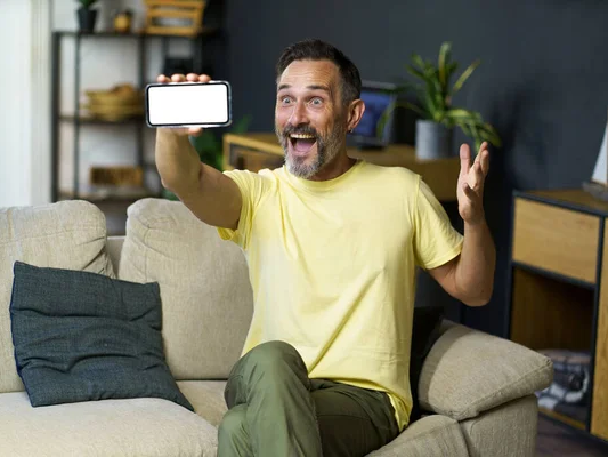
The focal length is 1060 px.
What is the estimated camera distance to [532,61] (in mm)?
4209

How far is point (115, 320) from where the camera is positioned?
2.81 m

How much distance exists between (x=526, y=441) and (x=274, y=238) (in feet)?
2.73

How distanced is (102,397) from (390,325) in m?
0.76

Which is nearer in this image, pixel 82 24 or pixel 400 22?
pixel 400 22

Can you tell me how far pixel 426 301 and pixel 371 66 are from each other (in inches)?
60.1

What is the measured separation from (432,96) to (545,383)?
1.92 meters

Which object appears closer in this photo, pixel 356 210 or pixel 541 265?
pixel 356 210

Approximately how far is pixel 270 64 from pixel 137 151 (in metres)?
1.29

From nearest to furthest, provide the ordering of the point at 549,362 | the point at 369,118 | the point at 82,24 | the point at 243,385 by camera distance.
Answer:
the point at 243,385 < the point at 549,362 < the point at 369,118 < the point at 82,24

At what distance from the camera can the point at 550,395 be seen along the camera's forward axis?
3.68m

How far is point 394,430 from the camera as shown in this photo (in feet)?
8.09

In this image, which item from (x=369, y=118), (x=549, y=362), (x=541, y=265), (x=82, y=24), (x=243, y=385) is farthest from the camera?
(x=82, y=24)

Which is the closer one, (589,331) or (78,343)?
(78,343)

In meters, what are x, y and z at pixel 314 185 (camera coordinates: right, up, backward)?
(0.02, 0.10, -2.55)

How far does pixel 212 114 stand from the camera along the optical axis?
199 centimetres

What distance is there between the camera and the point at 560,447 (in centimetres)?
369

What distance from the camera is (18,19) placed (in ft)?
21.6

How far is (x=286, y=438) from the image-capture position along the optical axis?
2.09m

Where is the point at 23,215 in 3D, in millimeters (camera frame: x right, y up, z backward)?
(-757, 35, -2852)

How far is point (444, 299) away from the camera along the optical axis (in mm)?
4334

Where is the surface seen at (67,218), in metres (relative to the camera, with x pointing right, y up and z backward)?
(-0.65, 0.03, -2.89)

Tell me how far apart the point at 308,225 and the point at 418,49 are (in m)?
2.59
